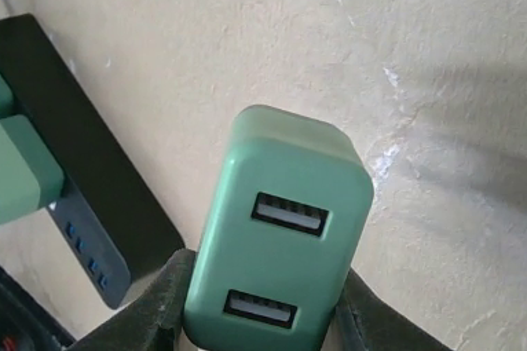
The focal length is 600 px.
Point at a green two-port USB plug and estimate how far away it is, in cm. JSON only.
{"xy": [278, 237], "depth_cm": 10.6}
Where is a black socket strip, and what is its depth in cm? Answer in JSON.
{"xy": [72, 182], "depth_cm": 27.4}
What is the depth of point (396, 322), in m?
0.10
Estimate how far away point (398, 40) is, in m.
0.16
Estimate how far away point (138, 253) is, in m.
0.27
